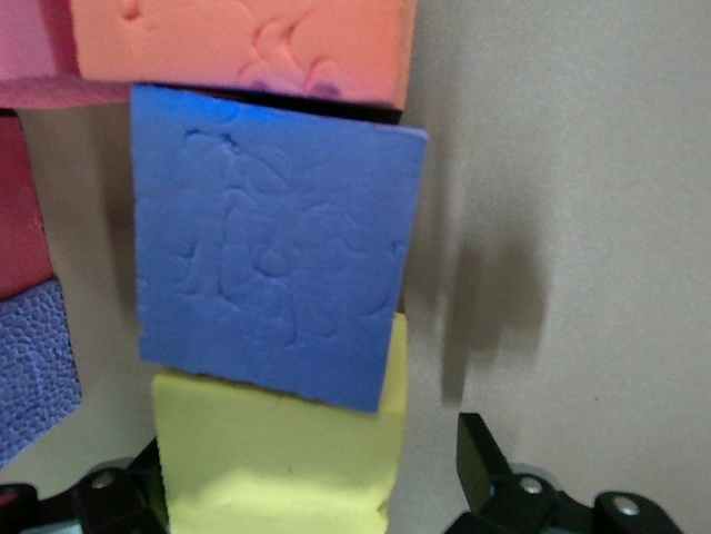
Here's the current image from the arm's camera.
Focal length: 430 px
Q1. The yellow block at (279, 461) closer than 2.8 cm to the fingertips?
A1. No

